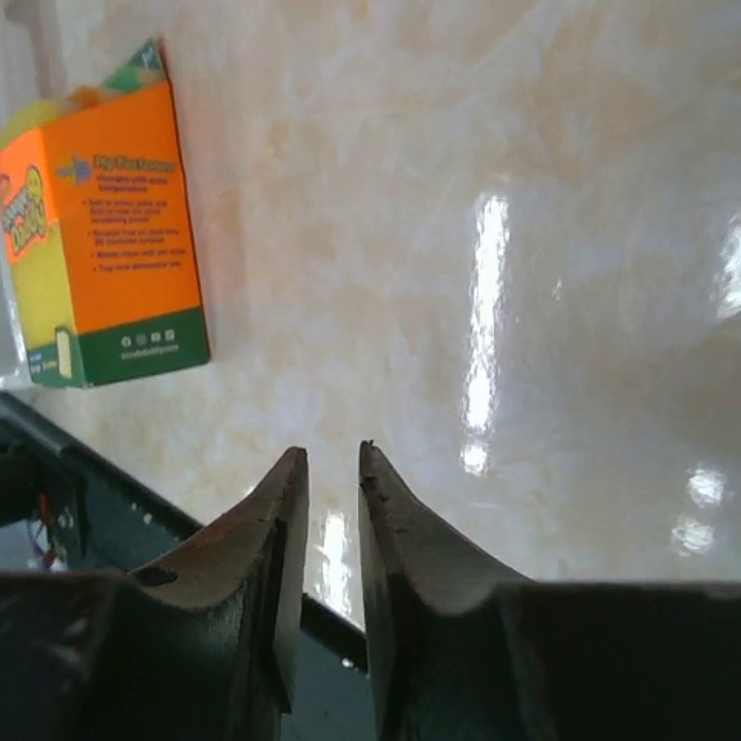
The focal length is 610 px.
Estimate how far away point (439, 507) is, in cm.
22.3
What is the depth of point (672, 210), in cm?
14.9
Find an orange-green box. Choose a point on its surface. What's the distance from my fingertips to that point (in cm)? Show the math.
Where the fingertips would meet: at (333, 457), depth ≈ 14.9 cm
Orange-green box: at (90, 184), depth ≈ 26.3 cm
Ahead = object depth - fingertip depth = 26.3 - 14.9 = 11.4 cm
Right of the fingertips ≈ -10.9 cm
Down from the fingertips ≈ -10.4 cm
Straight-line distance = √(ahead² + right² + down²) = √(11.4² + (-10.9)² + (-10.4)²) = 18.9 cm
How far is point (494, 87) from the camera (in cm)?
17.7
